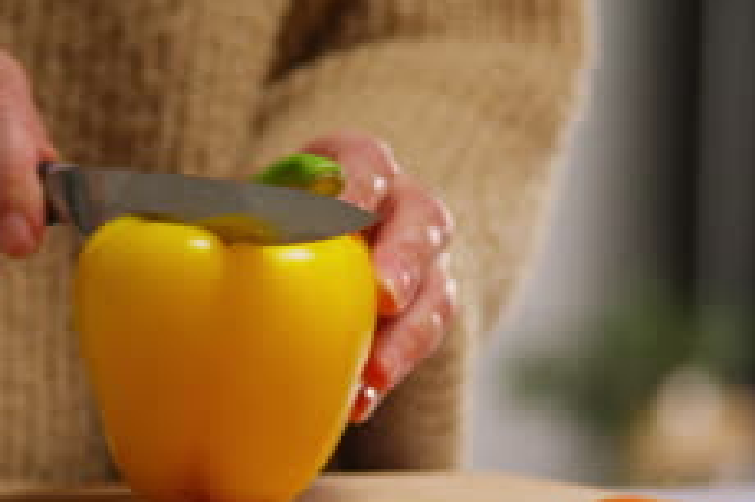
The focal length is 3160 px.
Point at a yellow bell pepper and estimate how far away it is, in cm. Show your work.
Position in the image: (221, 359)
Opposite edges: (90, 237), (326, 457)
Size in the image = sqrt((326 - 90)**2 + (457 - 237)**2) = 323 px
True size ~ 9.0 cm
Depth = focal length * true size / size in the image = 3160 * 9.0 / 323 = 88.0 cm
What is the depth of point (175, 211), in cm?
88.1
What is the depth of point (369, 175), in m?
0.937
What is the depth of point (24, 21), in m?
1.074
